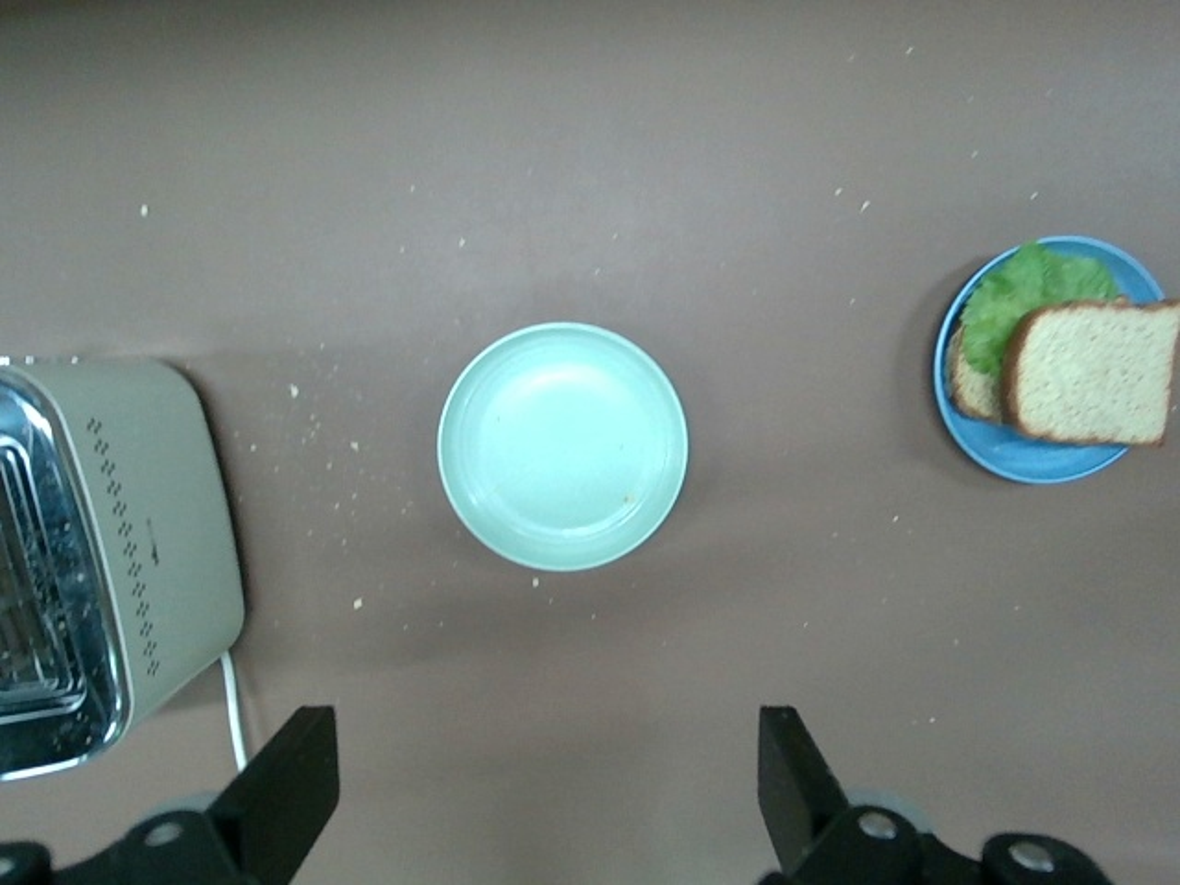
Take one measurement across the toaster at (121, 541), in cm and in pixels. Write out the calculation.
True span ≈ 24.4 cm
Edge pixels: (121, 362), (121, 734)
Apparent span = 734 − 362 = 372 px
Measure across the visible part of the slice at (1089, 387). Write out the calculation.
True span ≈ 10.6 cm
Edge pixels: (1088, 443), (1091, 303)
Apparent span = √((1091 − 1088)² + (443 − 303)²) = 140 px
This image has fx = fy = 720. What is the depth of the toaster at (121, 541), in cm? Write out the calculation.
Depth = focal length × true span / apparent span = 720 × 24.4 / 372 = 47.2 cm
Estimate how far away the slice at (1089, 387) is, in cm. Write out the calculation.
Depth = focal length × true span / apparent span = 720 × 10.6 / 140 = 54.5 cm
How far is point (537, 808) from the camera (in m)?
0.64
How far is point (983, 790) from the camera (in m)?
0.65
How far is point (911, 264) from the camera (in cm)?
58.3
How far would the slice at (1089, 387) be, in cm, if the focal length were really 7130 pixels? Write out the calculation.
Depth = focal length × true span / apparent span = 7130 × 10.6 / 140 = 539.8 cm
